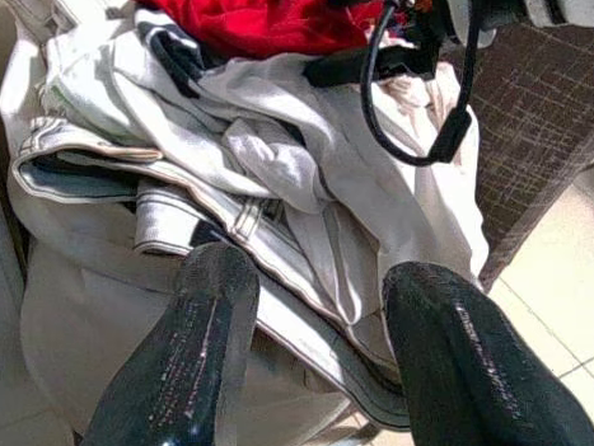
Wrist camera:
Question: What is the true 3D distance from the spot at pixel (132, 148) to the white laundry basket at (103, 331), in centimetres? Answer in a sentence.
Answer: The spot at pixel (132, 148) and the white laundry basket at (103, 331) sit about 13.1 centimetres from each other.

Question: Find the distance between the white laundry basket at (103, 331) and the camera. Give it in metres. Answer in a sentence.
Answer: Seen from the camera, the white laundry basket at (103, 331) lies at a depth of 0.345 metres.

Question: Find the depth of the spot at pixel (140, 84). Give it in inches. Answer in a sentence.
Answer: The spot at pixel (140, 84) appears at a camera distance of 13.2 inches.

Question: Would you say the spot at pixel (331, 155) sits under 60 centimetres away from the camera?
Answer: Yep

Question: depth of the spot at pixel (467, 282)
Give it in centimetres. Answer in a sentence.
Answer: Along the camera's viewing axis, the spot at pixel (467, 282) is 8.6 centimetres out.

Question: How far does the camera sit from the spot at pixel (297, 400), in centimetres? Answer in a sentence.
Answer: The z-distance from the camera to the spot at pixel (297, 400) is 38.4 centimetres.

